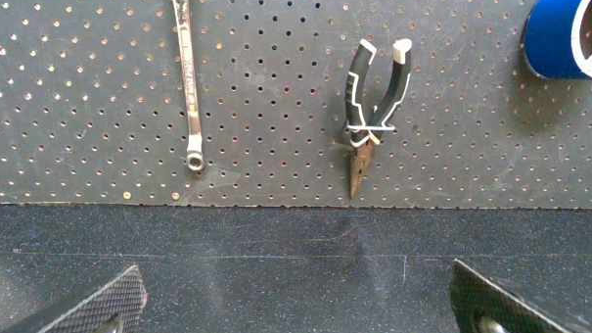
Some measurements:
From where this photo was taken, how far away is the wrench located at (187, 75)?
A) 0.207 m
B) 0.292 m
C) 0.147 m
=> B
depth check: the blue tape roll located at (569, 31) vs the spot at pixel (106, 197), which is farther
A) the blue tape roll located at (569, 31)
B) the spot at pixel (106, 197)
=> B
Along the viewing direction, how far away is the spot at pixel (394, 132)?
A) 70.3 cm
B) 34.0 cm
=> B
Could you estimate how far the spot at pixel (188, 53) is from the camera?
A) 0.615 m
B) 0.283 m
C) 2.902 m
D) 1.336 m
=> B
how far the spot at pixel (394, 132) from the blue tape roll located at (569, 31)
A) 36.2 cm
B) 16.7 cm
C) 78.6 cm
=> B
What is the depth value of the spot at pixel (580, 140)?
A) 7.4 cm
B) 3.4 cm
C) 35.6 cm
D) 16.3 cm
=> C
